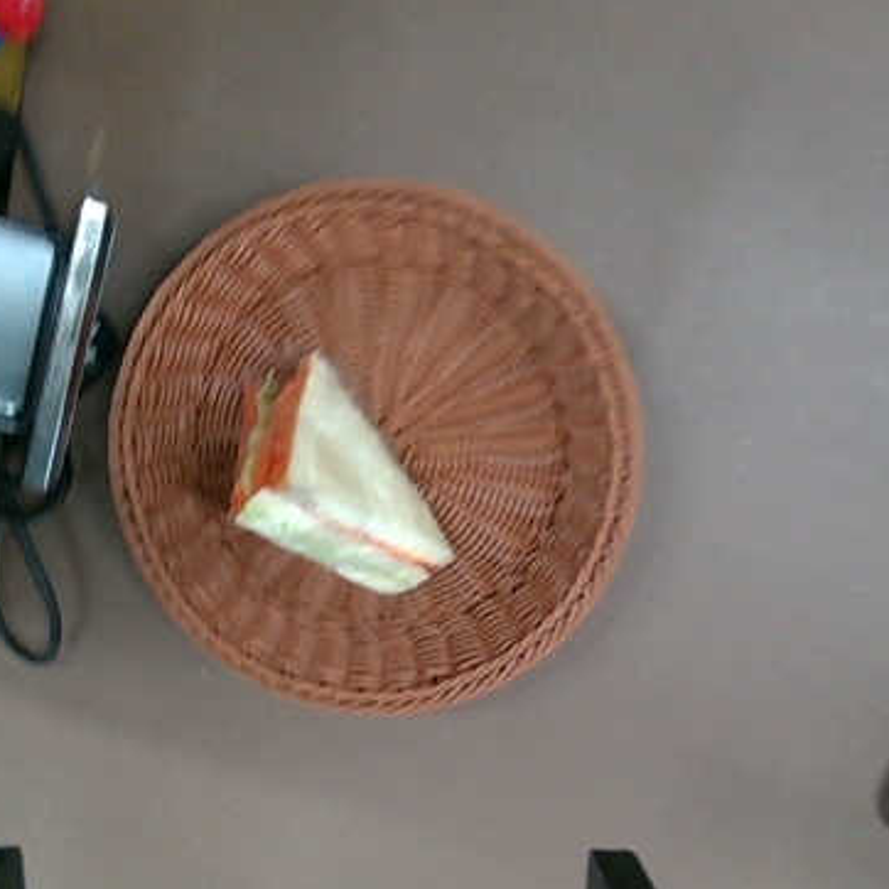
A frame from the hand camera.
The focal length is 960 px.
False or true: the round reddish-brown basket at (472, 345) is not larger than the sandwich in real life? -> False
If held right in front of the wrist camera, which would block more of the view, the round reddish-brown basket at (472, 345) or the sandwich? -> The round reddish-brown basket
